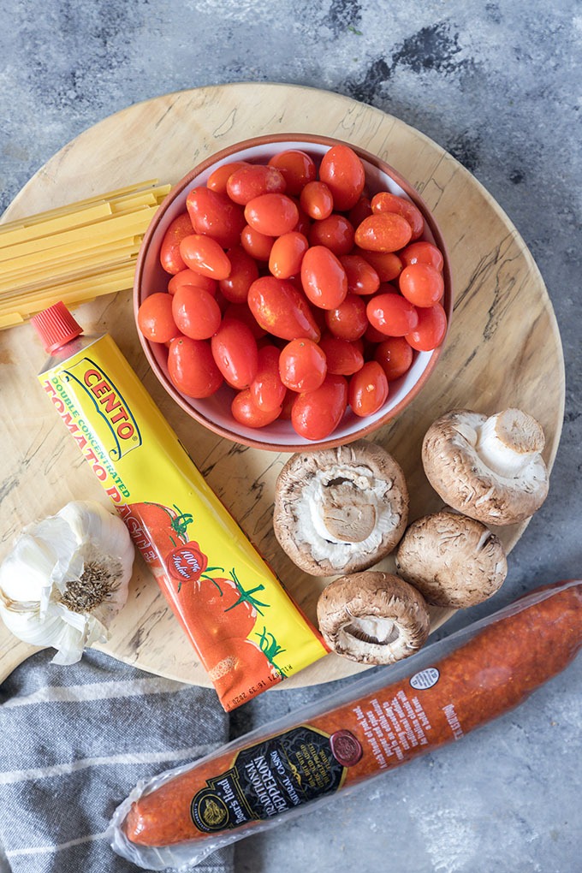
[request] Say which is nearer to the lens: pixel x=139, y=19 or the tomato paste tube at x=176, y=517.
[reply] tomato paste tube at x=176, y=517
[request] Say which is nearer to the lens: the bowl of cherry tomatoes at x=293, y=292 or the sausage label at x=272, y=779.
[reply] bowl of cherry tomatoes
[request] Say which is nearer to the lens: pixel x=577, y=79 or the white ceramic bowl at x=222, y=398.
[reply] white ceramic bowl at x=222, y=398
[request] Say which is nearer to the lens: the cherry tomato at x=282, y=309 or pixel x=406, y=435.
[reply] cherry tomato at x=282, y=309
[request] Say which is nearer to the lens: the cremini mushroom at x=340, y=508 or pixel x=580, y=26.
[reply] cremini mushroom at x=340, y=508
[request] Any idea how far the sausage label at x=272, y=779 is from the cremini mushroom at x=340, y=508 (inches)? Leave out the unit.
[reply] 4.9
